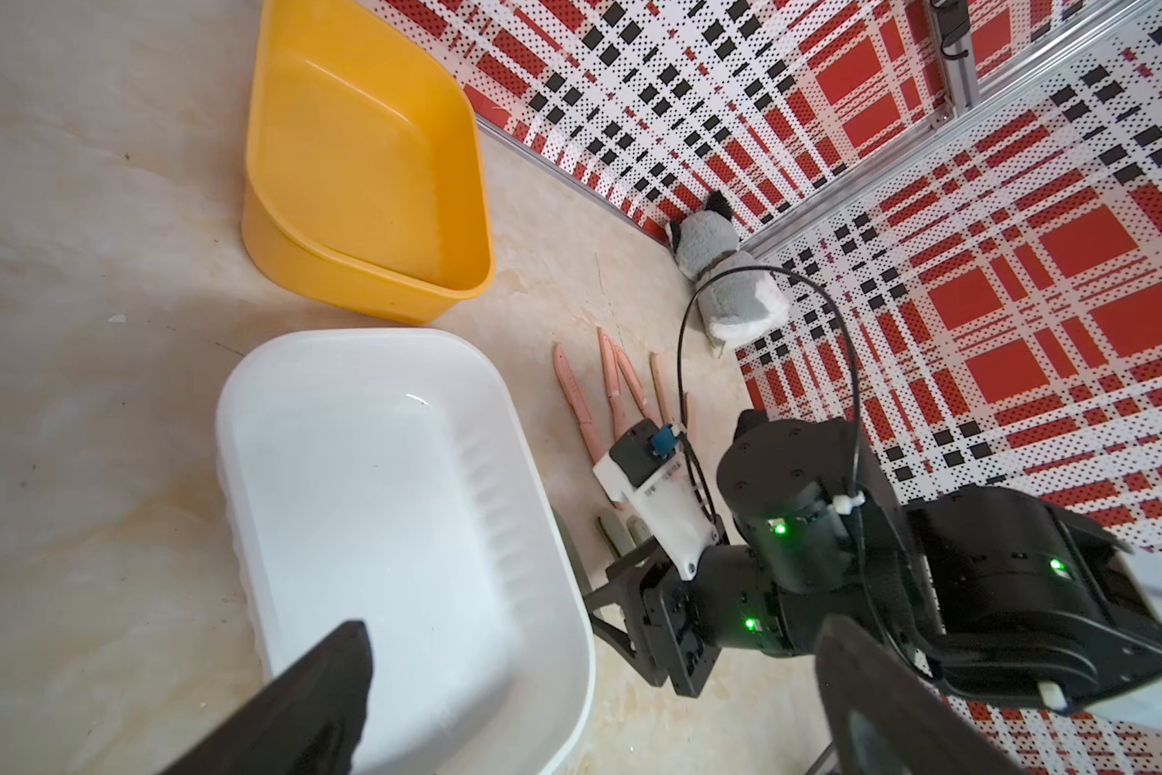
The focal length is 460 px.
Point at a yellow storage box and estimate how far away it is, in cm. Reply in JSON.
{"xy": [367, 215], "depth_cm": 37.6}
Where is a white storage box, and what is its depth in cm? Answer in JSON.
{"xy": [389, 513], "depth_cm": 29.8}
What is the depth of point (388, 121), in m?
0.430
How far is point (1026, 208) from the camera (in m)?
0.663
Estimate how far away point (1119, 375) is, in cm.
57.8
